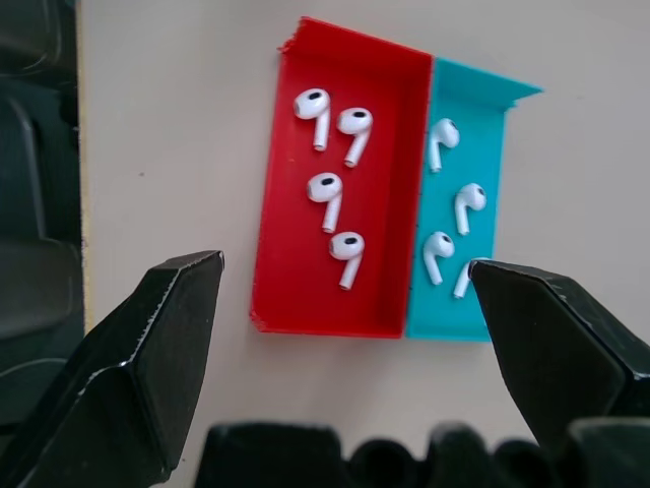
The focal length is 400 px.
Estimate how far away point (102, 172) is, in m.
0.19
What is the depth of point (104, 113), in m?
0.19
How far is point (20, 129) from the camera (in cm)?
71.2
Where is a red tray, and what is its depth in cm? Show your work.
Pixel: (373, 73)
Edges: (267, 172), (418, 190)
Size in pixels = √((418 - 267)² + (190 - 172)²) = 152 px
Physical size ≈ 8.0 cm
Depth = focal length × physical size / size in pixels = 400 × 8.0 / 152 = 21.1 cm
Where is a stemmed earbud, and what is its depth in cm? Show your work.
Pixel: (326, 185)
Edges: (325, 173), (325, 231)
Size in pixels = 231 - 173 = 58 px
Physical size ≈ 3.1 cm
Depth = focal length × physical size / size in pixels = 400 × 3.1 / 58 = 21.4 cm
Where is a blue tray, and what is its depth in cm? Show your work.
Pixel: (472, 97)
Edges: (433, 338), (489, 73)
Size in pixels = √((489 - 433)² + (338 - 73)²) = 271 px
Physical size ≈ 15.0 cm
Depth = focal length × physical size / size in pixels = 400 × 15.0 / 271 = 22.1 cm
